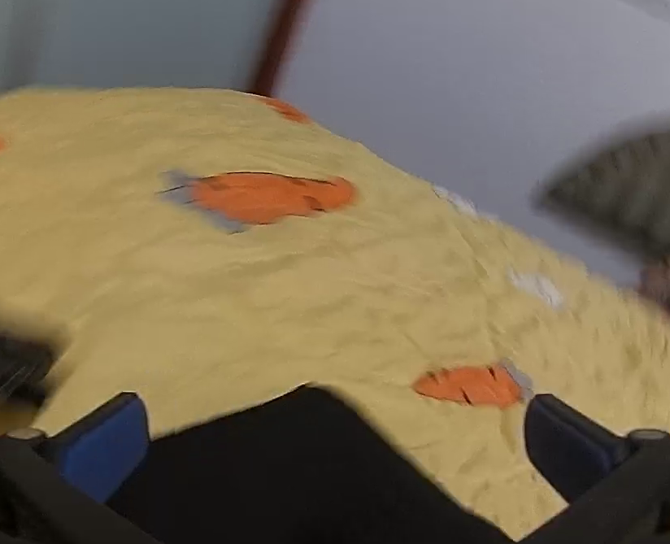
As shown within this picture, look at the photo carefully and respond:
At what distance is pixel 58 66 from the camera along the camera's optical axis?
106.6 centimetres

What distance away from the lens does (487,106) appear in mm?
1230

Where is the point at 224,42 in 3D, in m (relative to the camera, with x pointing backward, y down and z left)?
(-1.390, -0.558, 0.274)

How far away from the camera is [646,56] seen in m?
1.111

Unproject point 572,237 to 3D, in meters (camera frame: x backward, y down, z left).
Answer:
(-1.212, -0.074, -0.499)

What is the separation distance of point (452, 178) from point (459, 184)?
0.021 metres

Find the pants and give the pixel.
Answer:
[301,468]

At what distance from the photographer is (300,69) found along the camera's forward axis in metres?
1.324

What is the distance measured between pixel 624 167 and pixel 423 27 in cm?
52.3

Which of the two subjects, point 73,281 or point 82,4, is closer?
point 73,281

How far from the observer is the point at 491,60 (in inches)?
47.52

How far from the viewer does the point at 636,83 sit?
1131 mm

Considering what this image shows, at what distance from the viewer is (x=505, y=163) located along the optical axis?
1242mm

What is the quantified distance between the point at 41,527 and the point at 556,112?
128.6 centimetres

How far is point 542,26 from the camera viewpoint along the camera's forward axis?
1.161 m

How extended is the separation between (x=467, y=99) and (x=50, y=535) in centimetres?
127.8
